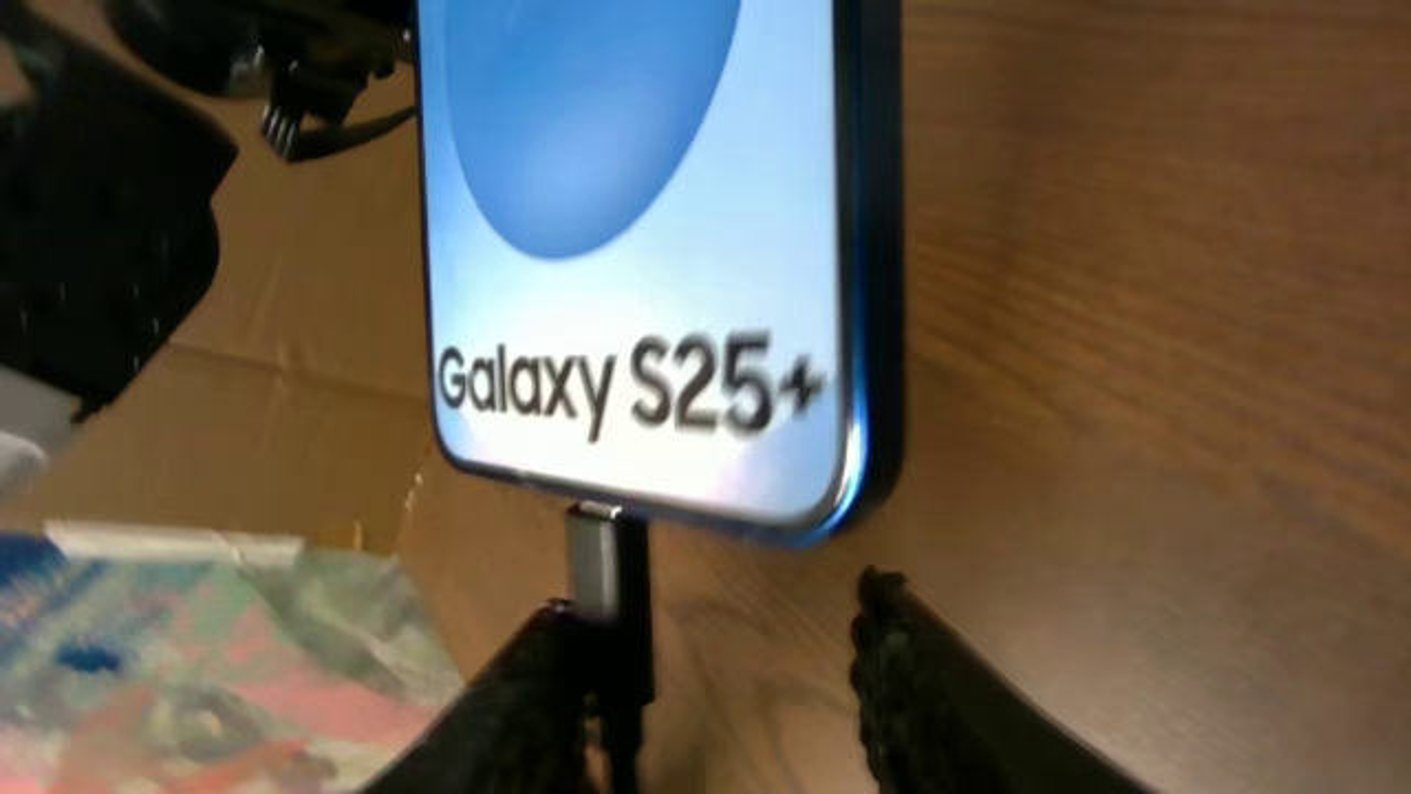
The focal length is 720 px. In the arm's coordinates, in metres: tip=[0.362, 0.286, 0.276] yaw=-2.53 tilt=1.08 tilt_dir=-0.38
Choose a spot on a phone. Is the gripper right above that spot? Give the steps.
Phone: at (664, 135)
Where the gripper would land: (697, 656)
Error right in the picture ≈ 0.031 m, after correcting for the viewing angle (in raw pixels, the point is left of the landing spot)
Error up in the picture ≈ 0.044 m
Picture right, in the arm's axes = (cos(yaw), sin(yaw)) = (cos(-2.53), sin(-2.53)) = (-0.819, -0.574)
Picture up, in the arm's axes = (-sin(yaw), cos(yaw)) = (0.574, -0.819)
Move = error right × picture right + error up × picture up = 0.031 × (-0.819, -0.574) + 0.044 × (0.574, -0.819) = (0.000, -0.054) m
Target = tip + move = (0.362, 0.286) + (0.000, -0.054) = (0.362, 0.232) m
Distance to move = √(0.000² + (-0.054)²) = 0.054 m
Lined up (within 0.02 m)? 0.054 ≥ 0.02, so no
